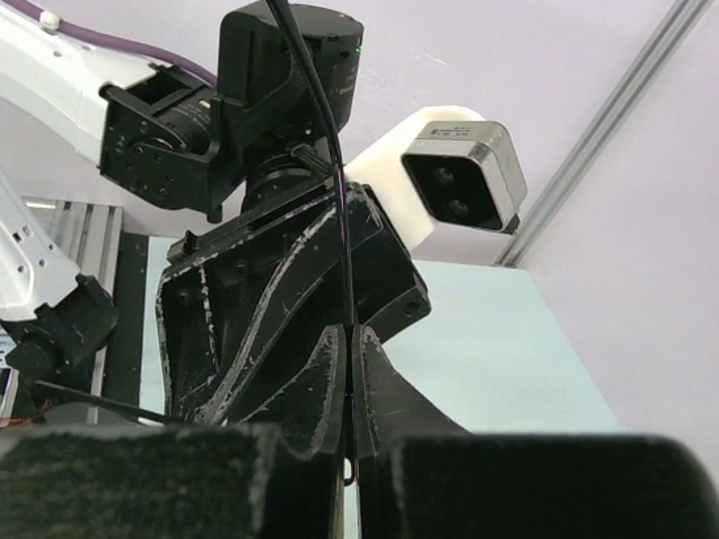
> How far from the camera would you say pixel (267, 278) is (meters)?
0.224 m
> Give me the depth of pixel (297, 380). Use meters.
0.100 m
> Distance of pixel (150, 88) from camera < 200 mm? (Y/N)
N
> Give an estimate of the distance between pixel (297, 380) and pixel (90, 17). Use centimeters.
66.5 cm
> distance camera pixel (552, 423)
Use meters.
0.753 m
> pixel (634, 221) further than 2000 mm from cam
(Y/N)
N
